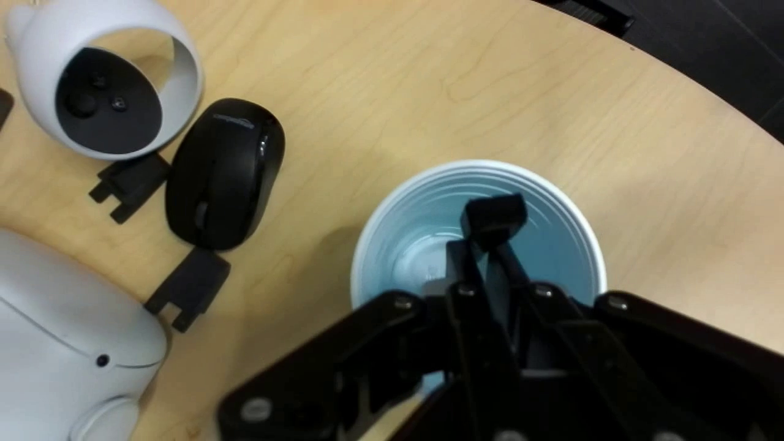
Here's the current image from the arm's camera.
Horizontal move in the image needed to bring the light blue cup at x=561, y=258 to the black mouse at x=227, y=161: left.
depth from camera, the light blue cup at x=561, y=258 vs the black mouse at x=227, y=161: closer
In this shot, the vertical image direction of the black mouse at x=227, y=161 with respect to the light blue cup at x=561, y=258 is up.
